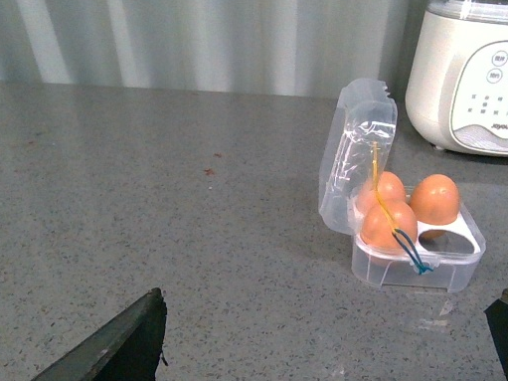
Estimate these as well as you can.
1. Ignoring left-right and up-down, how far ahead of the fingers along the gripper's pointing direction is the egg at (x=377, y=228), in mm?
174mm
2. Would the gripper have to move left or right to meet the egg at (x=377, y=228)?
right
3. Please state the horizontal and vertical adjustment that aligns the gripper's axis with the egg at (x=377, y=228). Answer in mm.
55mm right, 83mm down
